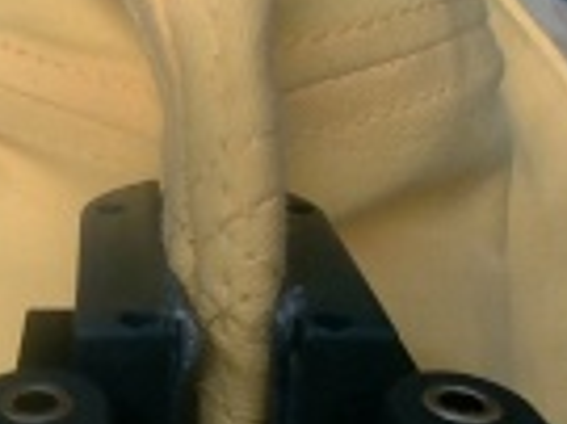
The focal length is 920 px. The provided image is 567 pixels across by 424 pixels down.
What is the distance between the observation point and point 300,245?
9.5cm

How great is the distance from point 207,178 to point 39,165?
4.8 cm

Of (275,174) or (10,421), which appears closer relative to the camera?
(10,421)

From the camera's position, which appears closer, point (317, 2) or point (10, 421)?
point (10, 421)

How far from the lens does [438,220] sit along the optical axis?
145 mm

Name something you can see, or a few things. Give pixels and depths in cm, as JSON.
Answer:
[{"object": "quilted yellow brim", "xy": [228, 329], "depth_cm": 8.8}]

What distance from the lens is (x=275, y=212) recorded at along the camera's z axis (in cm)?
9.0

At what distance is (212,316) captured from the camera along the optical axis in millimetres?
89

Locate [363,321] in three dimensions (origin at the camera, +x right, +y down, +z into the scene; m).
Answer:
(0.006, 0.009, 0.081)

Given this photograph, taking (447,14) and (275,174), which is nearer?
(275,174)

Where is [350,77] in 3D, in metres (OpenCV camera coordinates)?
(0.008, -0.018, 0.124)

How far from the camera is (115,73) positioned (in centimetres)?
11.9

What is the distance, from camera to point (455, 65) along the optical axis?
0.135 m

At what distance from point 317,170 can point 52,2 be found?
4.3cm

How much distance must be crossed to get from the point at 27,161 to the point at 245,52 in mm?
52

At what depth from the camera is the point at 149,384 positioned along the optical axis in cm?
7.8

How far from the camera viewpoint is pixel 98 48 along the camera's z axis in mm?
119
